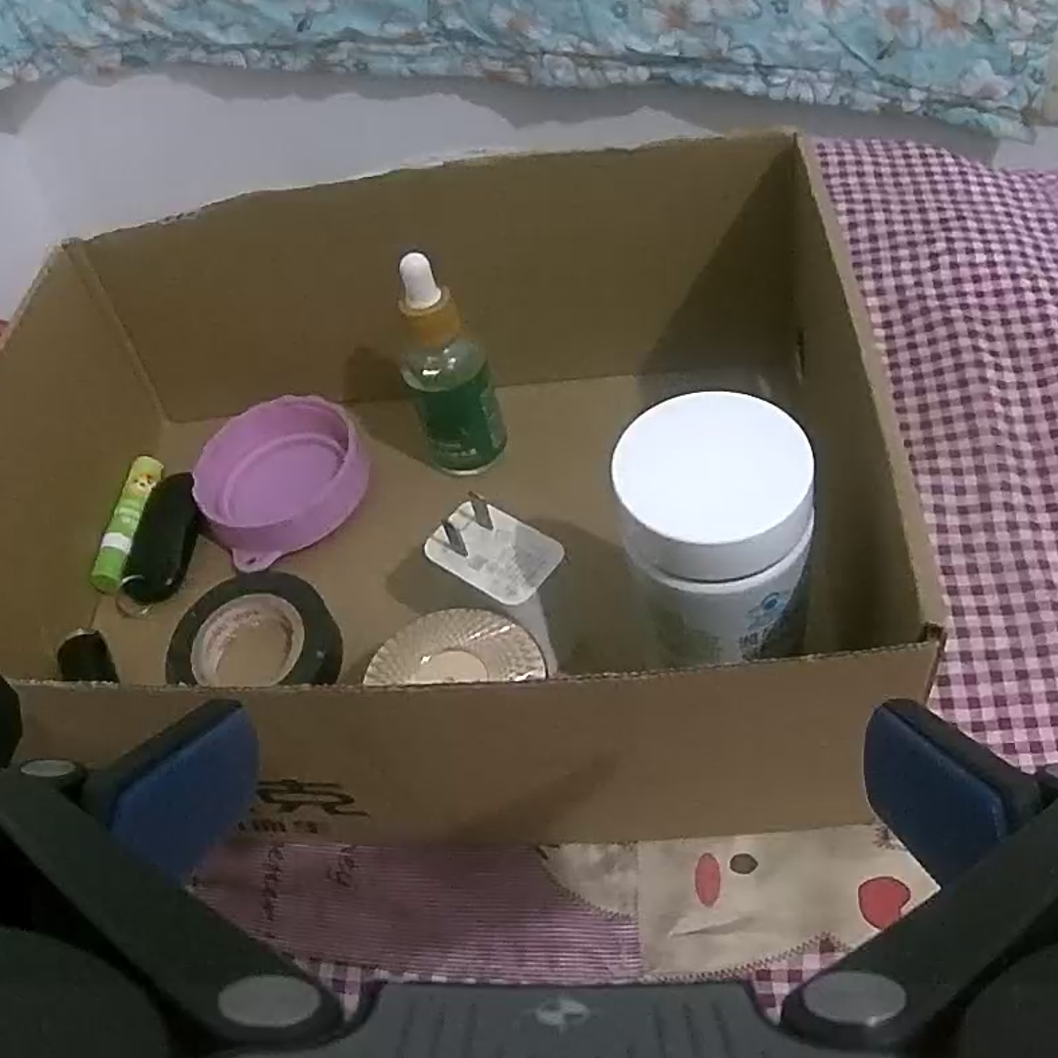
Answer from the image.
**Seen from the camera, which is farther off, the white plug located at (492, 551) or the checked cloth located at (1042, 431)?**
The more distant is the checked cloth.

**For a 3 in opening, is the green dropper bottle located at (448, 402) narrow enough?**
Yes.

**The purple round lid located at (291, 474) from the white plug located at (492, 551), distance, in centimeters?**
Close to 13.0 cm.

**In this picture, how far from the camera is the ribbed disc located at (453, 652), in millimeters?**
The ribbed disc located at (453, 652) sits about 294 mm away.

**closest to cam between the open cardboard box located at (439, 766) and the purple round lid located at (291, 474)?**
Going with the open cardboard box.

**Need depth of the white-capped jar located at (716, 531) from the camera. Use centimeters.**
23.2 cm or so.

